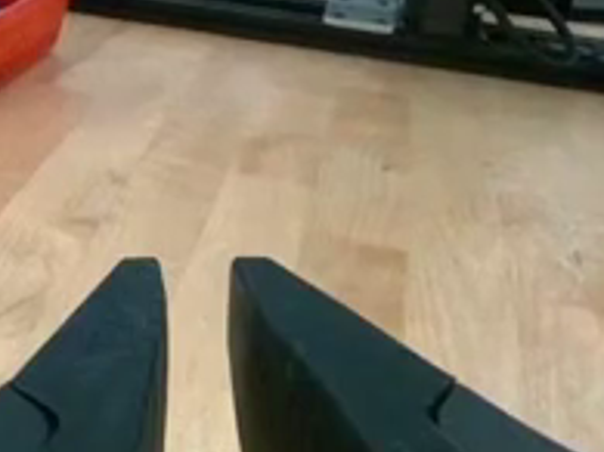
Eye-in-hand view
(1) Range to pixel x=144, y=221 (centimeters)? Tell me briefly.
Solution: From where the picture was taken, pixel x=144, y=221 is about 48.0 centimeters away.
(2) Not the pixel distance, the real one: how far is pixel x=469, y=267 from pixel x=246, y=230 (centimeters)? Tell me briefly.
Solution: The actual distance between pixel x=469, y=267 and pixel x=246, y=230 is close to 10.3 centimeters.
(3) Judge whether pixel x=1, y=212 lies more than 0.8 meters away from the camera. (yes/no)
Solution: no
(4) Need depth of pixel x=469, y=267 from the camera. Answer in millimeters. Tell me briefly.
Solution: Pixel x=469, y=267 lies at roughly 492 millimeters from the camera.
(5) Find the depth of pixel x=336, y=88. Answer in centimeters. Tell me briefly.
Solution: Pixel x=336, y=88 sits 67.5 centimeters from the camera.
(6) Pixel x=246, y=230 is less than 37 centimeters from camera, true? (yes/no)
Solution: no
